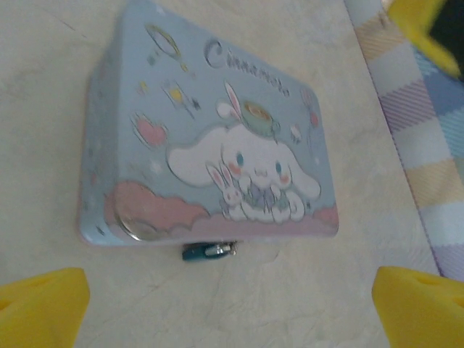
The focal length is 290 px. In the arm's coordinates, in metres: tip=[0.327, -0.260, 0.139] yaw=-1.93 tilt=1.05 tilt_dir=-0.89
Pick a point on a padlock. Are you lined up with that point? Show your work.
Padlock: at (208, 251)
Going straight down, the gripper lands at: (106, 287)
Error right in the image ~ 0.056 m
Error up in the image ~ 0.023 m
Image right, in the arm's axes = (cos(yaw), sin(yaw)) = (cos(-1.93), sin(-1.93)) = (-0.352, -0.936)
Image up, in the arm's axes = (-sin(yaw), cos(yaw)) = (0.936, -0.352)
Move = error right * image right + error up * image up = 0.056 * (-0.352, -0.936) + 0.023 * (0.936, -0.352) = (0.002, -0.061) m
Goal = tip + move = (0.327, -0.260) + (0.002, -0.061) = (0.329, -0.321) m
Length of the move = sqrt(0.002**2 + (-0.061)**2) = 0.061 m
Lined up (within 0.02 m)? 0.061 >= 0.02, so no
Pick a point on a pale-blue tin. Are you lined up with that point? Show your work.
Pale-blue tin: at (210, 145)
Going straight down, the gripper lands at: (106, 287)
Error right in the image ~ 0.019 m
Error up in the image ~ 0.071 m
Image right, in the arm's axes = (cos(yaw), sin(yaw)) = (cos(-1.93), sin(-1.93)) = (-0.352, -0.936)
Image up, in the arm's axes = (-sin(yaw), cos(yaw)) = (0.936, -0.352)
Move = error right * image right + error up * image up = 0.019 * (-0.352, -0.936) + 0.071 * (0.936, -0.352) = (0.060, -0.043) m
Goal = tip + move = (0.327, -0.260) + (0.060, -0.043) = (0.387, -0.303) m
Length of the move = sqrt(0.060**2 + (-0.043)**2) = 0.074 m
Lined up (within 0.02 m)? 0.074 >= 0.02, so no
